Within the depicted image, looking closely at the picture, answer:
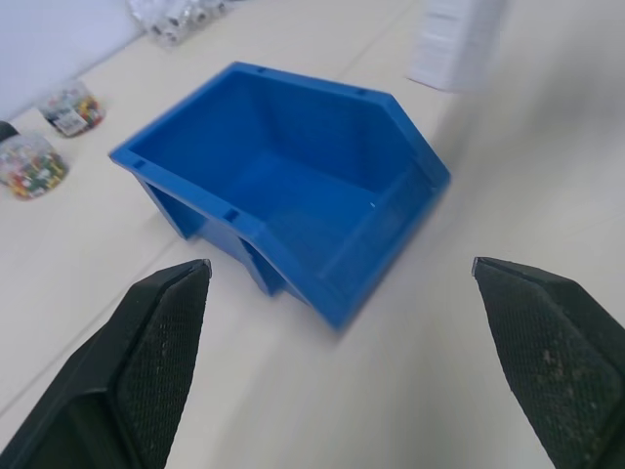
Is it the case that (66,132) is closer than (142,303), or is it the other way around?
(142,303)

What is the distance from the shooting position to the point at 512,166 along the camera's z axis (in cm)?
27.3

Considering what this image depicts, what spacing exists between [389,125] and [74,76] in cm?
55.7

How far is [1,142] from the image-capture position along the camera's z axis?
0.419 metres

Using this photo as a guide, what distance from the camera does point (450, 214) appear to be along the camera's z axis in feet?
0.846

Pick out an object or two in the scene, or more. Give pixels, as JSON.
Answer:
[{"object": "bin", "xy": [293, 194]}]

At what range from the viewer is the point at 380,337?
215 mm

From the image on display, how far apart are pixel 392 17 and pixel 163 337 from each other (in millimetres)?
500

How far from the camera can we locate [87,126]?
45.7cm

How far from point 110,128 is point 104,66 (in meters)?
0.193

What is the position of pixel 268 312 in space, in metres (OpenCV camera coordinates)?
(-0.028, 0.047, 0.239)

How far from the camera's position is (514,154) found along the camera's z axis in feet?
0.917

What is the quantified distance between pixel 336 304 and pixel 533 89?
26.7 centimetres

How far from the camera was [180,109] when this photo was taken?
0.267 meters

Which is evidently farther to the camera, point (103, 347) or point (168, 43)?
point (168, 43)

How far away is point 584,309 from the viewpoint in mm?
69

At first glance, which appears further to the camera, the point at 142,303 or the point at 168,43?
the point at 168,43

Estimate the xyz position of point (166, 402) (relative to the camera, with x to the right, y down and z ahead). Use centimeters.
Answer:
(-2.7, 3.1, 7.1)
